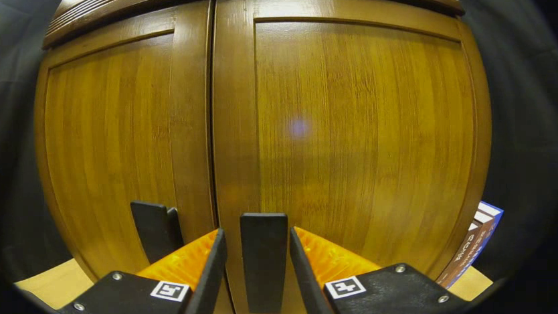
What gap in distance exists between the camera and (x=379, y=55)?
14.5 cm

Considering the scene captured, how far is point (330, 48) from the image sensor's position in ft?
0.474

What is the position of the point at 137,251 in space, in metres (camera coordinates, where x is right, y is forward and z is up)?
(-0.152, 0.182, -0.130)

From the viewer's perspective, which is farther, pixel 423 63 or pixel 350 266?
pixel 423 63

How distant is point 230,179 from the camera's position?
0.163 metres

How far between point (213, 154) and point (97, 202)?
16.3 cm

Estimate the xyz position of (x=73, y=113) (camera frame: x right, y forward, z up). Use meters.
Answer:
(-0.225, 0.150, 0.045)

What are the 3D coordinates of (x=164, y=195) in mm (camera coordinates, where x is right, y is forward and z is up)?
(-99, 168, -42)

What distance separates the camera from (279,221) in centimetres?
14.3

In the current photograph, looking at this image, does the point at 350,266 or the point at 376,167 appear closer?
the point at 350,266

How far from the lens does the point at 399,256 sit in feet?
0.600

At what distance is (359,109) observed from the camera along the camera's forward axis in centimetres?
15.4

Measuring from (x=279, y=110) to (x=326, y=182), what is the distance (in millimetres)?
72

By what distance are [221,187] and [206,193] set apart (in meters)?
0.015

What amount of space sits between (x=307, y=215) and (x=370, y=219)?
59 mm

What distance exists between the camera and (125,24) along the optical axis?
0.133 meters

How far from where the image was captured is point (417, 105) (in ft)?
0.501

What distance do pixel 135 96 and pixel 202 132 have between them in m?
0.076

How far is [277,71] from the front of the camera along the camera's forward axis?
0.148 metres

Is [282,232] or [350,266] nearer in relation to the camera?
[350,266]

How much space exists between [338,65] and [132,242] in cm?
28.3
